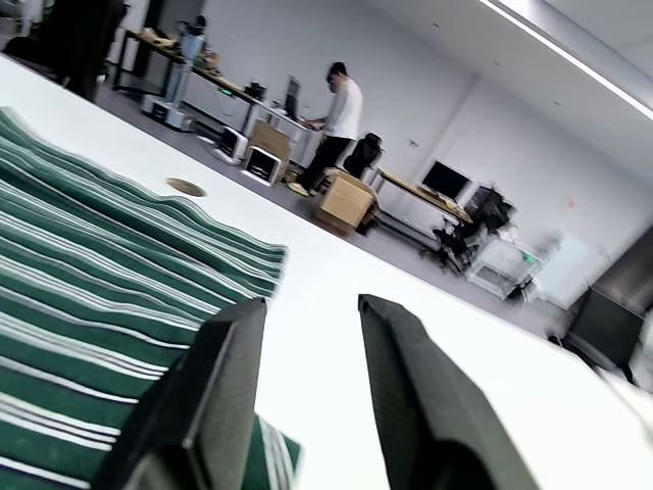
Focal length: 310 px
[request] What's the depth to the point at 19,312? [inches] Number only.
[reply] 6.5
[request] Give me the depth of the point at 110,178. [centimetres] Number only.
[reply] 34.4
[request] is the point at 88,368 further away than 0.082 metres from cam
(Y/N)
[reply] Y
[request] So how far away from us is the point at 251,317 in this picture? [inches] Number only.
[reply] 3.2
